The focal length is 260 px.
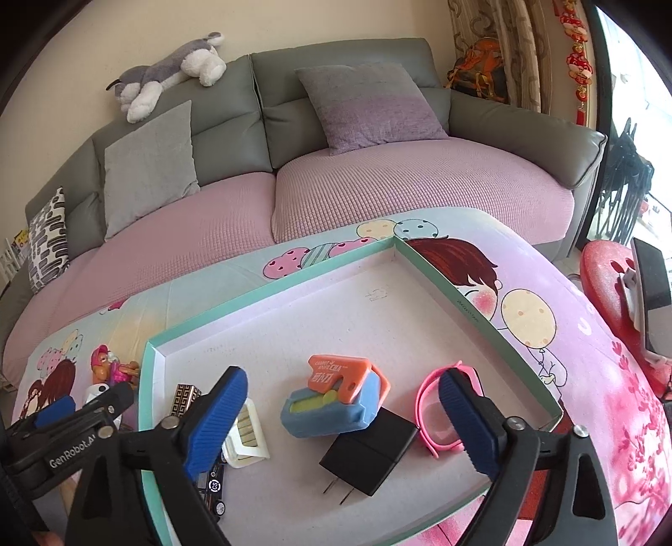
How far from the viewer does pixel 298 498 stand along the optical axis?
13.1 cm

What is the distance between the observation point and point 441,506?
113 mm

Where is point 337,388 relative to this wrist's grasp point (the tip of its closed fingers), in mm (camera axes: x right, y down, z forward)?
(-3, 16, 13)

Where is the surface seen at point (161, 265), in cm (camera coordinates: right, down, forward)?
(-33.0, -5.8, 39.2)

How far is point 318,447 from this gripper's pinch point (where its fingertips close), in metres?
0.074

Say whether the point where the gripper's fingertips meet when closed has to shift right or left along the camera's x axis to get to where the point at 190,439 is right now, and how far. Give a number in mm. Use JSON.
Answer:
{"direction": "left", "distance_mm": 47}

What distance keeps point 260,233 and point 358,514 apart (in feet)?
1.436

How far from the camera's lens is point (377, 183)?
45.1 cm

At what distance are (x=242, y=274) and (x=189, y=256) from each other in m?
0.170

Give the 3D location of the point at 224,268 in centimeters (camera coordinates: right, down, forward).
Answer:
(-16.2, -4.0, 33.3)

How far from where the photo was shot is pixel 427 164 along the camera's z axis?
0.508 m

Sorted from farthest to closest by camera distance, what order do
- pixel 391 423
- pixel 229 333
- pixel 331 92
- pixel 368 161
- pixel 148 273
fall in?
1. pixel 331 92
2. pixel 368 161
3. pixel 148 273
4. pixel 229 333
5. pixel 391 423

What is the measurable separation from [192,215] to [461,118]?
3.225ft

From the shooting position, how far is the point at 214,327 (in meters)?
0.238

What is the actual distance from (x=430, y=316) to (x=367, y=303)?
60mm

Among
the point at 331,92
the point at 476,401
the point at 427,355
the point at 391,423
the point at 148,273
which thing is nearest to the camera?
the point at 476,401

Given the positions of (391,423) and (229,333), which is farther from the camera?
(229,333)

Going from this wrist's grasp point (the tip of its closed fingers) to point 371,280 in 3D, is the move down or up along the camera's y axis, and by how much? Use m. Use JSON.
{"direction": "up", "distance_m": 0.053}

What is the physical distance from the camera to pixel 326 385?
149 millimetres

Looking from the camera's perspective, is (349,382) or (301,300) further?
(301,300)

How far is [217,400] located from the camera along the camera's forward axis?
0.265 feet

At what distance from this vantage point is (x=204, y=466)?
2.44 inches

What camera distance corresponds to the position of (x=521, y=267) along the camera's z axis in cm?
23.5

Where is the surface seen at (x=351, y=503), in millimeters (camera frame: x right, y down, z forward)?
(7, 132, 126)

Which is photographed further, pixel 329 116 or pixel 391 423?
pixel 329 116

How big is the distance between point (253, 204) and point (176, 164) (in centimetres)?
39.0

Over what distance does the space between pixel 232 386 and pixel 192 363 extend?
0.553ft
